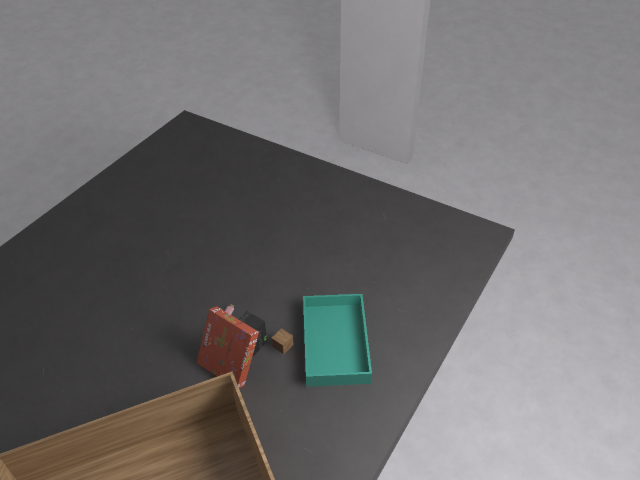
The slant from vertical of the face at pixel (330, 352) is 90 degrees.
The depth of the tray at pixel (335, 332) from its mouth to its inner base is 2.7 cm.
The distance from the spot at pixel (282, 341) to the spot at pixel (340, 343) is 10.9 cm.
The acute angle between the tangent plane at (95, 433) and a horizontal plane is 90 degrees.
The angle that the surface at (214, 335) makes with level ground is 62 degrees.
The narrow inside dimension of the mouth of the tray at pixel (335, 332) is 10.6 cm.
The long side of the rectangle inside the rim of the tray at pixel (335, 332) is 17.3 cm.
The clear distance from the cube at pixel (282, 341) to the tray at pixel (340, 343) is 2.1 cm.
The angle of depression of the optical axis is 44 degrees.
